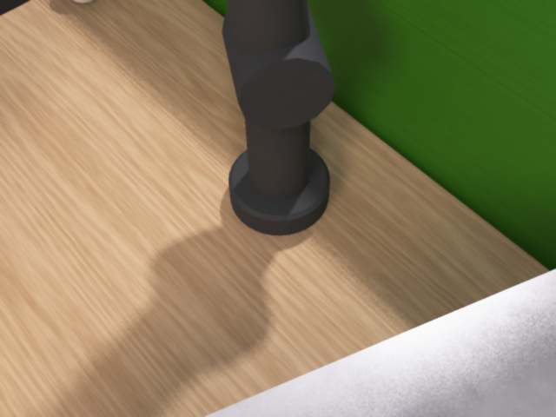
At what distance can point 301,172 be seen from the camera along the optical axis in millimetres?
705

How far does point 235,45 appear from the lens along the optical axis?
1.936 feet

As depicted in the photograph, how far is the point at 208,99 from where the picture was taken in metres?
0.857

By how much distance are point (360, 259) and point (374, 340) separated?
9.0 centimetres

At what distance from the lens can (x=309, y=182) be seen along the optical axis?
0.739m

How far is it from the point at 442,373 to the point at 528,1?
303 mm

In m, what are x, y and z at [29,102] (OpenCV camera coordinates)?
(-0.297, -0.127, 0.858)

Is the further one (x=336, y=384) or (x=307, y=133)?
(x=307, y=133)

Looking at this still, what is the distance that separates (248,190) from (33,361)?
0.264 metres

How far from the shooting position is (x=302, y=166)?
69.8cm

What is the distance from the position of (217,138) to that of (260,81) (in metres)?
0.262

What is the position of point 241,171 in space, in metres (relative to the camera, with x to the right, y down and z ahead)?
(-0.039, -0.039, 0.749)

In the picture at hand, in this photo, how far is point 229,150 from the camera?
0.811 m

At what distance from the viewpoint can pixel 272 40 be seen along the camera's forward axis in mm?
552

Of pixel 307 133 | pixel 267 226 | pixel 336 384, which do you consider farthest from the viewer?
pixel 267 226

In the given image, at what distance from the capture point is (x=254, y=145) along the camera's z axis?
670 millimetres

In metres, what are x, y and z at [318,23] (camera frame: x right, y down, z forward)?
(0.045, -0.206, 0.797)

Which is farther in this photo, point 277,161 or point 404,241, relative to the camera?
point 404,241

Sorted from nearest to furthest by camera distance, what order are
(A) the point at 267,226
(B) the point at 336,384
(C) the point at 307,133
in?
(B) the point at 336,384 → (C) the point at 307,133 → (A) the point at 267,226

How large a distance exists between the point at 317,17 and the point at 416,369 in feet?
1.534

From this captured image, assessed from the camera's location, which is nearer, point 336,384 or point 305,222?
point 336,384

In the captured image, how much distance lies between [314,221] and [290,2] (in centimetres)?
27.2

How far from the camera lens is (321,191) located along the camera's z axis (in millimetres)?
733
